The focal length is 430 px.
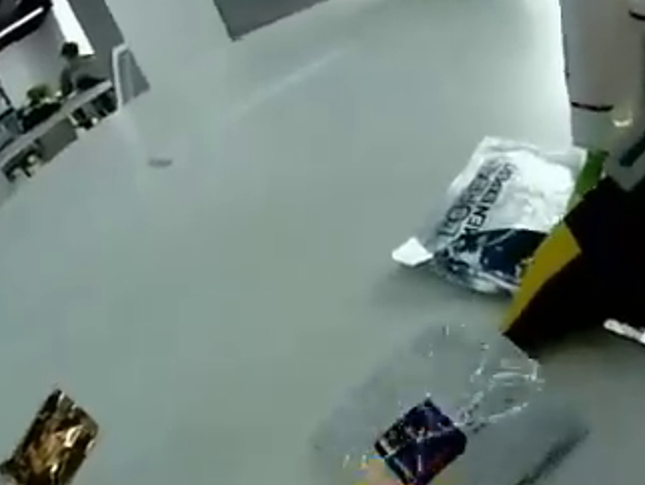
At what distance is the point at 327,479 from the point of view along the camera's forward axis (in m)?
0.12

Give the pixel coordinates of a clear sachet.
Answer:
[449,413]

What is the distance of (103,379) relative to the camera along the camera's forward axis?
0.19 metres

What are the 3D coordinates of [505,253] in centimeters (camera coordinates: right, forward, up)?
(7.7, 16.7, -0.3)

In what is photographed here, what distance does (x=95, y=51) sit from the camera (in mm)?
2491

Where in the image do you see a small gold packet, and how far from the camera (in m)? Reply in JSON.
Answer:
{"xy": [49, 447], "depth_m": 0.165}

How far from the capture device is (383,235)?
0.21m

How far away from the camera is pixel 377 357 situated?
15.3cm

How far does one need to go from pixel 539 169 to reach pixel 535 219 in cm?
4.6

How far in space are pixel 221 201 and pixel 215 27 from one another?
2.85 metres

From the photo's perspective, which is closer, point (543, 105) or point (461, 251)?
point (461, 251)

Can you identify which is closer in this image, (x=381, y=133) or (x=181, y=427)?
(x=181, y=427)

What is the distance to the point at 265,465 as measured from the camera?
131 mm

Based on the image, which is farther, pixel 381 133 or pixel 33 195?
pixel 33 195

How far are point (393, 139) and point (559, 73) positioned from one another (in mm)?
174

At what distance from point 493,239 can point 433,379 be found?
0.234 feet

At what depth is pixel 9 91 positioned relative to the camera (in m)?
3.86

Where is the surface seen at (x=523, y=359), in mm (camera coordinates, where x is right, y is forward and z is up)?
(70, 131, -39)

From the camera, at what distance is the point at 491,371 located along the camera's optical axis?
0.13 metres

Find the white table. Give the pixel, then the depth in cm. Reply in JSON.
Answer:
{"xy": [207, 273], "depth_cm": 23.1}
